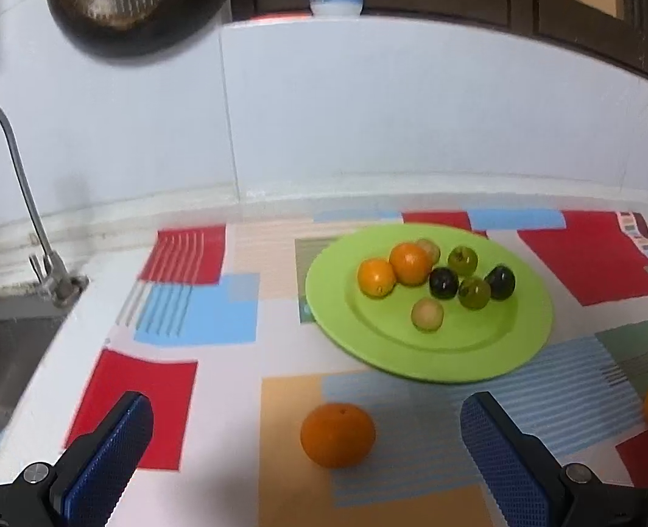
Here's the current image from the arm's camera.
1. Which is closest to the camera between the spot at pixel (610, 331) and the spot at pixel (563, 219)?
the spot at pixel (610, 331)
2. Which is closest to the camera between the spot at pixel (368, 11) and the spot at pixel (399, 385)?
the spot at pixel (399, 385)
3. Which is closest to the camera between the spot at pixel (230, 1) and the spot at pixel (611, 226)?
the spot at pixel (230, 1)
